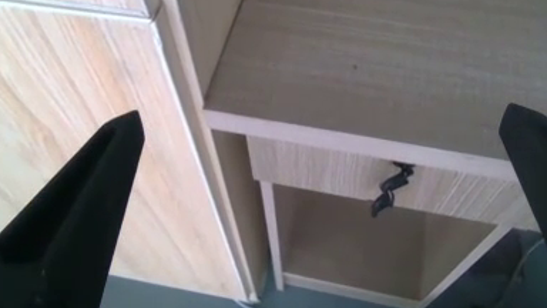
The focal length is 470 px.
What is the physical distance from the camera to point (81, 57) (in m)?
0.328

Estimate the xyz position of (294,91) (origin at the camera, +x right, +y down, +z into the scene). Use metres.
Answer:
(0.018, -0.052, 0.390)

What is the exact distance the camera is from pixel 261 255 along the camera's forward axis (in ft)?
2.793

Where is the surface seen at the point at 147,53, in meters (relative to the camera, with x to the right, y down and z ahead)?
(-0.085, -0.068, 0.312)

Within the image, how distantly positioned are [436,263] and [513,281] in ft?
1.077

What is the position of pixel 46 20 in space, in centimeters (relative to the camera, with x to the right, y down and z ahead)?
(-14.9, -8.8, 30.1)

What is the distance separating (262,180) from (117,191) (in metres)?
0.399

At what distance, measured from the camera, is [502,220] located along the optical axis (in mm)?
470

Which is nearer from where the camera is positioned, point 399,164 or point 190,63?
point 190,63

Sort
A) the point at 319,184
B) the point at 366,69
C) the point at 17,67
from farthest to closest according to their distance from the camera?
the point at 319,184
the point at 366,69
the point at 17,67

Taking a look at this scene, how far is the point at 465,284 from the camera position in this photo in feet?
3.263

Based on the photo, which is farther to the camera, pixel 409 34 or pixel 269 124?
pixel 409 34

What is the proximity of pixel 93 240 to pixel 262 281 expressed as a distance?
890 millimetres

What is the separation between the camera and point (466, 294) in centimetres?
98.3

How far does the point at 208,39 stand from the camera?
370mm

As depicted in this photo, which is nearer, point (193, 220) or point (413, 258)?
point (193, 220)

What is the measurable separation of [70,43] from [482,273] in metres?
0.972

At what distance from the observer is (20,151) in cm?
48.6

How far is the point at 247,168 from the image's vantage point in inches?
22.83

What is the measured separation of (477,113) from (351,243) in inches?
23.12

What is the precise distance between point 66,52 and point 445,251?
2.083ft

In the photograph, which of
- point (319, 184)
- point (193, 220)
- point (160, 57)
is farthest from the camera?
point (193, 220)

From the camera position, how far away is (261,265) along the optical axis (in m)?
0.880
